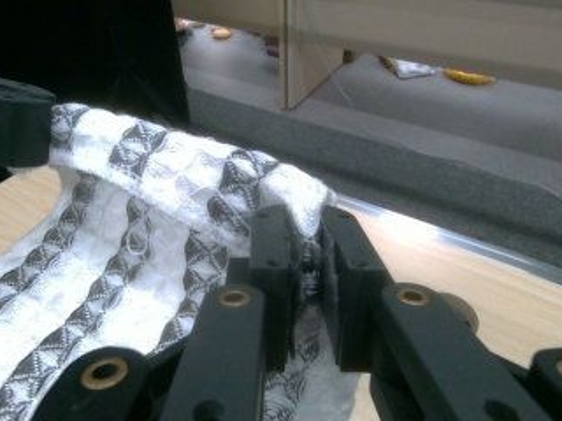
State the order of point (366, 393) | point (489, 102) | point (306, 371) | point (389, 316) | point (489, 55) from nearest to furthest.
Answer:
1. point (389, 316)
2. point (306, 371)
3. point (366, 393)
4. point (489, 55)
5. point (489, 102)

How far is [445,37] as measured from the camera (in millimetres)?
1294

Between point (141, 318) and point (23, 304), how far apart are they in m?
0.052

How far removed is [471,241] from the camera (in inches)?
47.16

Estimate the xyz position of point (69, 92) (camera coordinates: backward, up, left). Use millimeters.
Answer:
(-1209, 387, 690)

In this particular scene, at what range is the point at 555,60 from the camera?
1.184 meters

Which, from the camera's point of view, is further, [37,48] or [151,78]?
[151,78]

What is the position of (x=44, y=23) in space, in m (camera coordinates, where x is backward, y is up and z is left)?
(-1.066, 0.541, 0.683)

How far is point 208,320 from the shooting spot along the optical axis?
6.3cm

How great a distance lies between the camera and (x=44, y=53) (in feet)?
3.588

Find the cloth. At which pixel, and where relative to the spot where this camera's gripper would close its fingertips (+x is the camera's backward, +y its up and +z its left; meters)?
(111, 264), offset (-0.055, -0.018, 0.080)

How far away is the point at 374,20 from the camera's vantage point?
1.370 meters

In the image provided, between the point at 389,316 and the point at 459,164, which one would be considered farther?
the point at 459,164

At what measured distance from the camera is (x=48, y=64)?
3.655 feet

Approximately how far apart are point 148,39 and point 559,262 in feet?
4.835

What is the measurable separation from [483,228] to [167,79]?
1.195 metres

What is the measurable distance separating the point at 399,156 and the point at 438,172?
15.6 cm

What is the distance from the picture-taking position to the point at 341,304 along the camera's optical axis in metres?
0.079
